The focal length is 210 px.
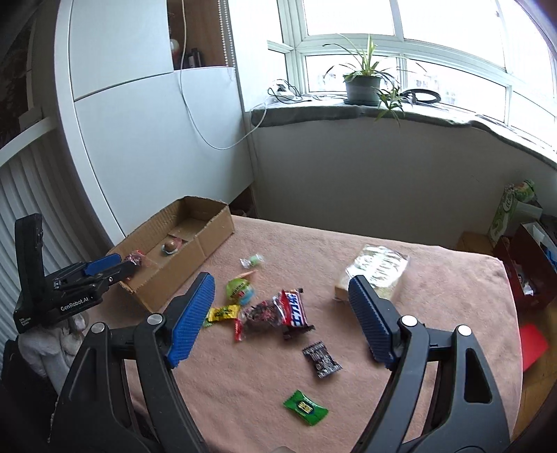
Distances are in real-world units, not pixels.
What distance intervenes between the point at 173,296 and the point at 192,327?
0.298m

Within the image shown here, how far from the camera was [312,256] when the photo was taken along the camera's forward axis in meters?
0.372

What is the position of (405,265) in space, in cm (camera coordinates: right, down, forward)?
(18.4, 6.6, 27.1)

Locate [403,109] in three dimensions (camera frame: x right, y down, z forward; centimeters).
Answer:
(42.4, -37.6, 57.0)

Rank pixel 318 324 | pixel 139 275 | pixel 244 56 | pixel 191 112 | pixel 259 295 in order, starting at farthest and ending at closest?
pixel 244 56
pixel 191 112
pixel 139 275
pixel 259 295
pixel 318 324

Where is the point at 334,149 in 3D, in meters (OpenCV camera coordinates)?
(0.199, -0.258, 0.740)

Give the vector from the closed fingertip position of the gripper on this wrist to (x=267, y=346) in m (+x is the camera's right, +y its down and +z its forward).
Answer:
(-0.016, 0.128, 0.115)

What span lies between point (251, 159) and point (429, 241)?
865mm

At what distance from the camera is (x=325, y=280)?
12.79 inches

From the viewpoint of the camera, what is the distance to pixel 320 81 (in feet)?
4.158

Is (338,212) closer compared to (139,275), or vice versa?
(139,275)

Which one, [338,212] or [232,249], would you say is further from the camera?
[338,212]

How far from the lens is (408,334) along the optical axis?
6.3 cm

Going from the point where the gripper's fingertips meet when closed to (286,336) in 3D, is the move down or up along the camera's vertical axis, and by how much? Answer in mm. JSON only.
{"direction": "down", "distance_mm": 112}

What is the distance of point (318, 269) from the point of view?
1.135 ft

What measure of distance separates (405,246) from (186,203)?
505 millimetres

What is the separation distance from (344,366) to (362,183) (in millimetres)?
682

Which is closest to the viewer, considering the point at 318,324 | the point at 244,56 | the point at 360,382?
the point at 360,382

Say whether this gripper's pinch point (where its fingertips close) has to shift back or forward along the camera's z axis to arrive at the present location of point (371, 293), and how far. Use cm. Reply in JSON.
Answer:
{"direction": "back", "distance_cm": 3.9}

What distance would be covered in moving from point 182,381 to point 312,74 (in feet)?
5.488

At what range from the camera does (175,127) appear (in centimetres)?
52.5

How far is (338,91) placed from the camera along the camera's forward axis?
4.098 ft

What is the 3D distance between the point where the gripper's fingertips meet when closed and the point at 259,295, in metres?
0.208

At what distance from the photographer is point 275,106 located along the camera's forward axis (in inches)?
30.89

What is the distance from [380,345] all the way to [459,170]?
820mm

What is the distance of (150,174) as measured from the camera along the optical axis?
0.486m
